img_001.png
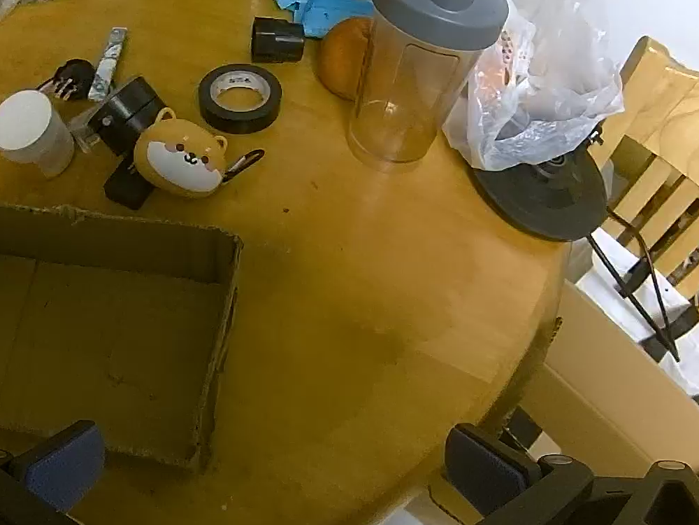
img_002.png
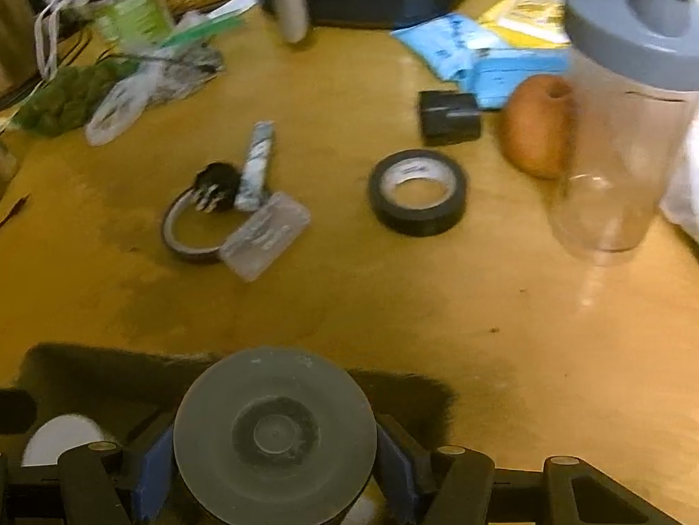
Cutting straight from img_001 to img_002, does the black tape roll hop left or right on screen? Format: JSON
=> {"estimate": "right"}
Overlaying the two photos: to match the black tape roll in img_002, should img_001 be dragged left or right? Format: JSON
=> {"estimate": "right"}
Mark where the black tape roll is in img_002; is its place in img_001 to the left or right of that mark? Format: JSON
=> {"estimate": "left"}
